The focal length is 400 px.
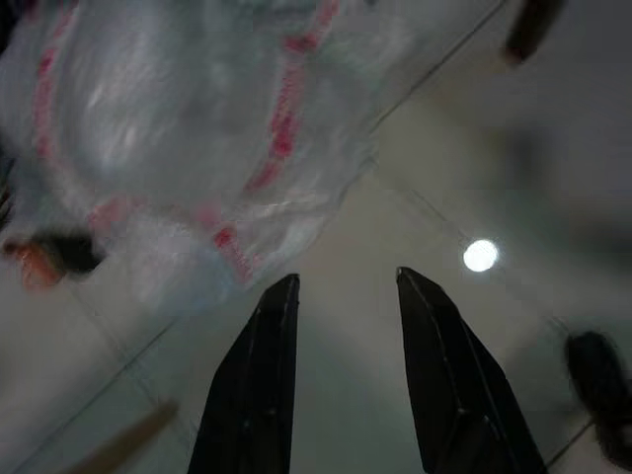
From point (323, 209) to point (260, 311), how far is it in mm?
621

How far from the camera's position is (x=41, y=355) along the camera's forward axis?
87.5cm

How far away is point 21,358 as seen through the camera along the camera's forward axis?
0.881m

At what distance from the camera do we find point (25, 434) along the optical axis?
844mm

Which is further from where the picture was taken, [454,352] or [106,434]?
[106,434]

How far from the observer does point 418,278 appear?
0.330 feet

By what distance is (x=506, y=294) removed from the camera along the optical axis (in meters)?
0.752

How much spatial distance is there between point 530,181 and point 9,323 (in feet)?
3.910

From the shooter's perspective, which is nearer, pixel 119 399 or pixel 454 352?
pixel 454 352

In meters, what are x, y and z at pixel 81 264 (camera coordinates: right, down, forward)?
(-0.483, 0.056, 0.801)

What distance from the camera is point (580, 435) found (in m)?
0.637

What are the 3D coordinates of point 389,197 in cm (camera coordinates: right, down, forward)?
(14.1, -8.1, 82.3)

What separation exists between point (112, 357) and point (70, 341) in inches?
4.33

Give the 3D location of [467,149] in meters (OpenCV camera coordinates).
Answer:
(0.316, -0.187, 0.861)

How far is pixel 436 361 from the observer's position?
7.8 cm

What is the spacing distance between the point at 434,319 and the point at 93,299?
947mm

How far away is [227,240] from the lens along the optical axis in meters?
0.642

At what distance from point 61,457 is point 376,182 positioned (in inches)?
34.30

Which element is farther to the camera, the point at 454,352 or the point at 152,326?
the point at 152,326

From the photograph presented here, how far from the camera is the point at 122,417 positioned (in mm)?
815

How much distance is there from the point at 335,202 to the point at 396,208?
0.157 m
